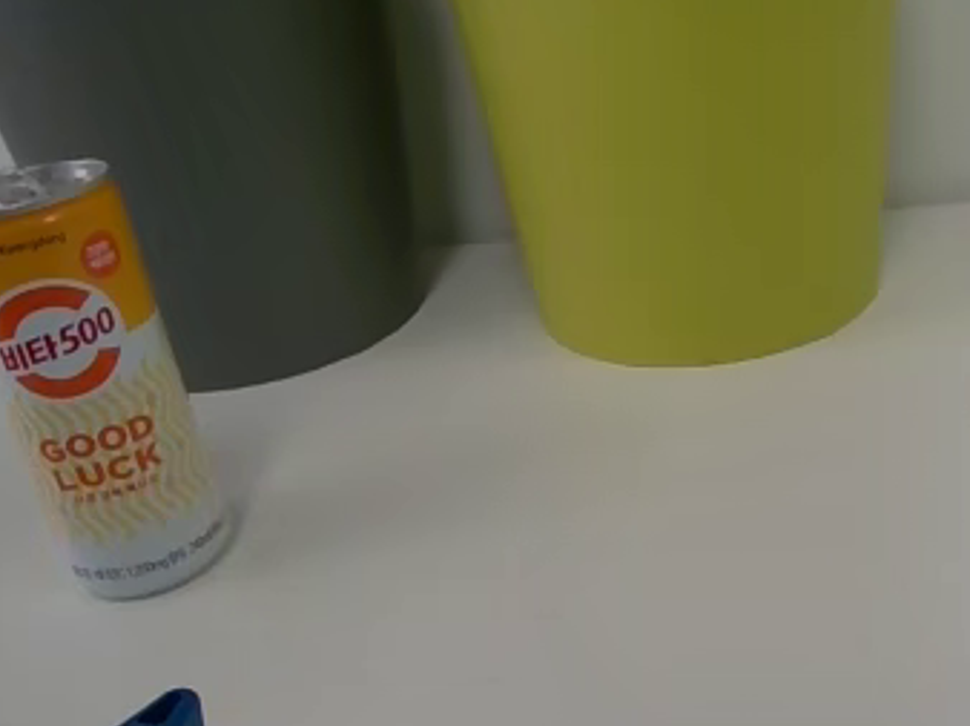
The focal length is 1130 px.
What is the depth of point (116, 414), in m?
0.34
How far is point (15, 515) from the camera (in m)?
0.43
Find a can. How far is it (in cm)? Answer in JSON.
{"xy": [84, 377], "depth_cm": 33.1}
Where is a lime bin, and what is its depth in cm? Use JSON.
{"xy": [684, 41], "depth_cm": 39.9}
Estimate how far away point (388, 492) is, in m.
0.41
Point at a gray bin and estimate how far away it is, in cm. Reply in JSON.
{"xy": [210, 81], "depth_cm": 44.5}
